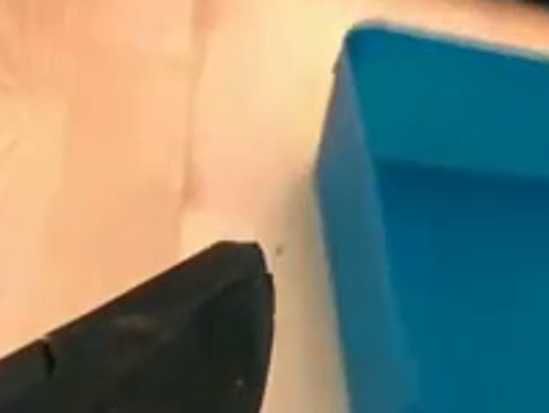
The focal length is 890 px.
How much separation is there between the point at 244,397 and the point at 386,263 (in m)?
0.185

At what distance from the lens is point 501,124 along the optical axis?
390 mm

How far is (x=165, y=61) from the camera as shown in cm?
40.5

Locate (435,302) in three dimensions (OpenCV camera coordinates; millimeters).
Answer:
(65, 38, 352)

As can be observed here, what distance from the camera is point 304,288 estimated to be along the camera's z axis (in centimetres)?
34.0

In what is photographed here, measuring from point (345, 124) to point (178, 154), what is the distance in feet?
0.242

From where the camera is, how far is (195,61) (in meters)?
0.410

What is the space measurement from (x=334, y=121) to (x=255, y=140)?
1.92 inches

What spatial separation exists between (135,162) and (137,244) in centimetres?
4.0

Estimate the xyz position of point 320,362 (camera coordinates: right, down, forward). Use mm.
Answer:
(18, 54, 320)

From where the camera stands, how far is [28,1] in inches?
16.07

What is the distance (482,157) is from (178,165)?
13.8 cm

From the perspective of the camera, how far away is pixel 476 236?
14.98 inches

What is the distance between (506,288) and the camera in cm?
36.4

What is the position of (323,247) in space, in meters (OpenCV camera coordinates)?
(0.021, 0.016, 0.355)

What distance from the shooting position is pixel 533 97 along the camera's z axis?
38.1cm

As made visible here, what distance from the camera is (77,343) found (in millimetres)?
80
